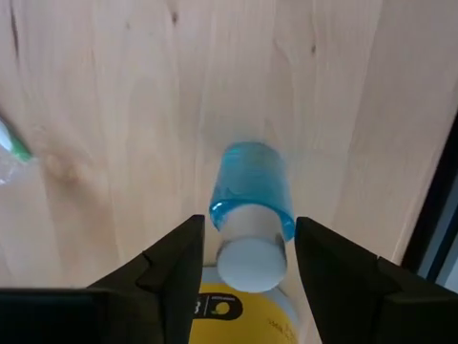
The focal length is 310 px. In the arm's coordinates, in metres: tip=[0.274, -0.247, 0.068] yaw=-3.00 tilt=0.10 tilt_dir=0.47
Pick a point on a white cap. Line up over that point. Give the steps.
White cap: pixel (252, 263)
Going straight down, the gripper lands at: (249, 229)
Offset right in the image ≈ 0.002 m
Offset up in the image ≈ -0.002 m
Image right, in the arm's axes = (cos(yaw), sin(yaw)) = (cos(-3.00), sin(-3.00)) = (-0.990, -0.141)
Image up, in the arm's axes = (-sin(yaw), cos(yaw)) = (0.141, -0.990)
Move = offset right × image right + offset up × image up = 0.002 × (-0.990, -0.141) + (-0.002) × (0.141, -0.990) = (-0.002, 0.002) m
Goal = tip + move = (0.274, -0.247) + (-0.002, 0.002) = (0.272, -0.245) m
Length of the move = √((-0.002)² + 0.002²) = 0.003 m
Lined up to begin with (within 0.02 m)? 0.003 < 0.02, so yes
